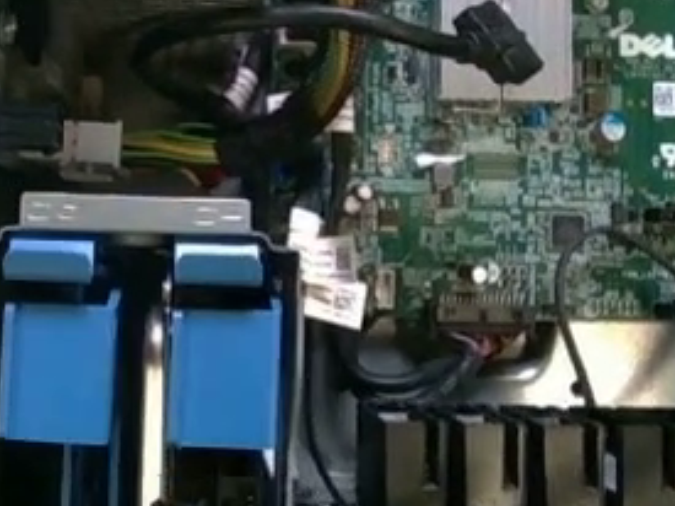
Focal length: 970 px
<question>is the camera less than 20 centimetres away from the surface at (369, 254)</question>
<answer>nope</answer>
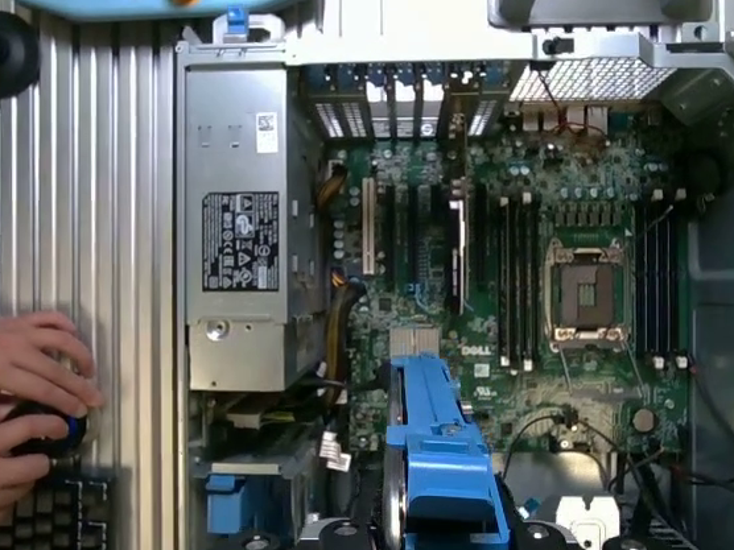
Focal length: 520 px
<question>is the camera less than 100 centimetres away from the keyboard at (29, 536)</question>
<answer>yep</answer>
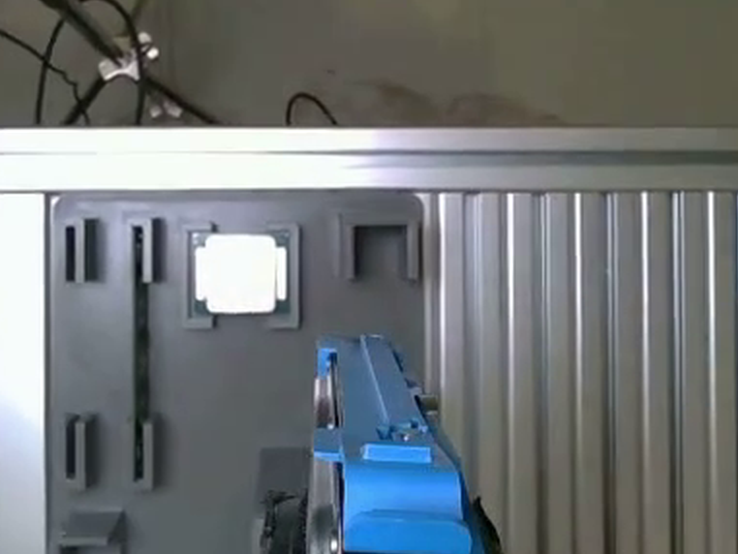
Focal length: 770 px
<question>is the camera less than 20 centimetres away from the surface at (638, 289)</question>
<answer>nope</answer>
